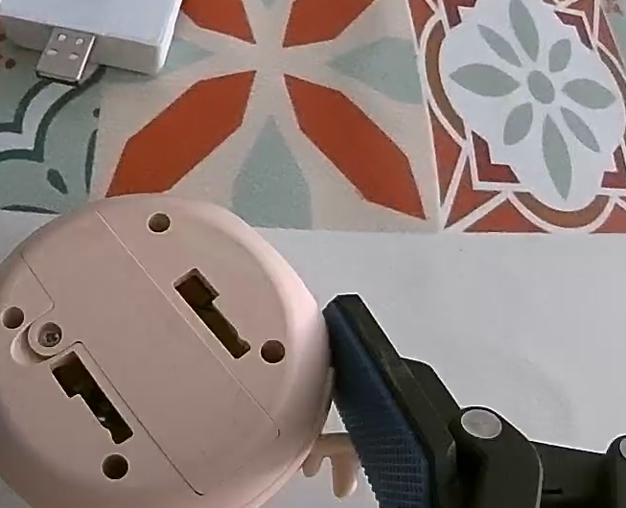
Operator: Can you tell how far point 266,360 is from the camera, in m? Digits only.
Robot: 0.108
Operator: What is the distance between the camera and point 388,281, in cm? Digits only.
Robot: 15.4
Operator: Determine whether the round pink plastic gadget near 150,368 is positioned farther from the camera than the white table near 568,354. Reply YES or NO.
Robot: NO.
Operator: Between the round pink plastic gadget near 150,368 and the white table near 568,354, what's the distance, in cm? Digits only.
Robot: 12.1
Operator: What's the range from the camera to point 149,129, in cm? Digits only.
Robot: 15.1
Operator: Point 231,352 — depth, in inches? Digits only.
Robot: 4.1
